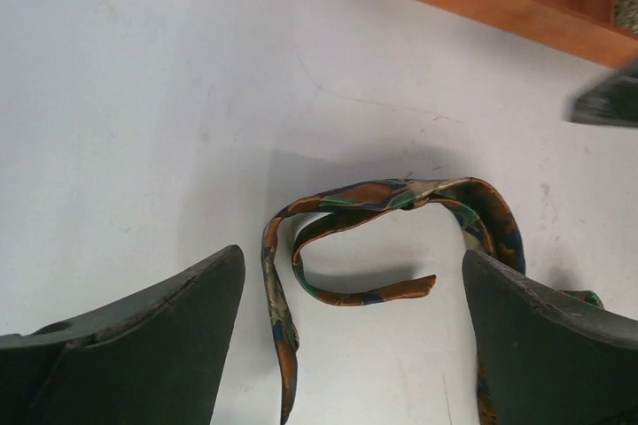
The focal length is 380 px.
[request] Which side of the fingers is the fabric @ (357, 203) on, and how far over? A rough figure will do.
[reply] right: 4 mm
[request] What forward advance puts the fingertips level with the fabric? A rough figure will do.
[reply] about 101 mm
